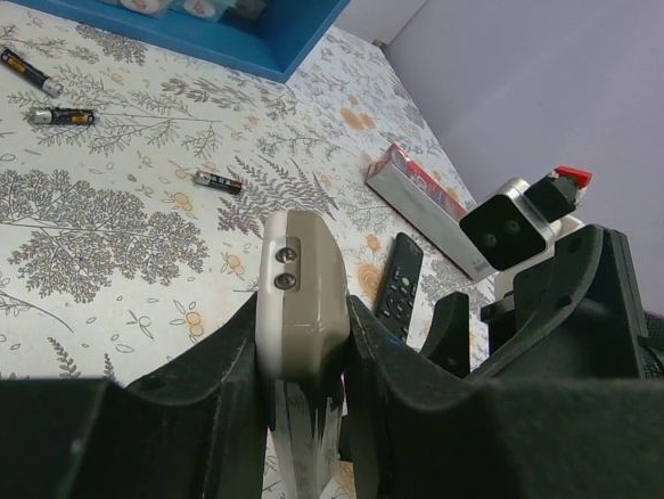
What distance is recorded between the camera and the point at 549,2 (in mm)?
705

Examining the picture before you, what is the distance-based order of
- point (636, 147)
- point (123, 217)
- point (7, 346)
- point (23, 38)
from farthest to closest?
point (636, 147)
point (23, 38)
point (123, 217)
point (7, 346)

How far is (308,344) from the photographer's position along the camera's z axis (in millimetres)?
94

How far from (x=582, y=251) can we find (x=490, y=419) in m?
0.178

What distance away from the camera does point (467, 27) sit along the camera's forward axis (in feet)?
2.594

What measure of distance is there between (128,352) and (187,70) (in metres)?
0.283

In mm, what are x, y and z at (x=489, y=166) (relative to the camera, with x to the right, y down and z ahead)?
(269, -141, 774)

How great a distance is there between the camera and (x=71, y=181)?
0.269m

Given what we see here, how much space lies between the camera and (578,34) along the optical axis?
26.84 inches

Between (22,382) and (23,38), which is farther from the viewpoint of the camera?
(23,38)

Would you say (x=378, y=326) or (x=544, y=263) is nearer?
(x=378, y=326)

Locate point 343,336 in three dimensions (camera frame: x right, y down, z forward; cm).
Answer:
(0.3, 2.0, 10.2)

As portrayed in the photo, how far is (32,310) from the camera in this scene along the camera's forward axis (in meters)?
0.216

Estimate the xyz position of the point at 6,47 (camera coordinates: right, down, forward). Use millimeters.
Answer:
(-219, -136, 289)

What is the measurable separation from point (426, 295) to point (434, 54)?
1.805 ft

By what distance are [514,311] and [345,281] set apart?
0.153 m

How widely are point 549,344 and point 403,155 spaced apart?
1.312 feet

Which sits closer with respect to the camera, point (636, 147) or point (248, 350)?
point (248, 350)

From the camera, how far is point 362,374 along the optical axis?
8.6 cm

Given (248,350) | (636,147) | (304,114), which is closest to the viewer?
(248,350)

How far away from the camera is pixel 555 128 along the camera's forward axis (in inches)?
27.80

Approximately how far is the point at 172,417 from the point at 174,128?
0.351 metres

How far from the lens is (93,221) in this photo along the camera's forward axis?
265mm
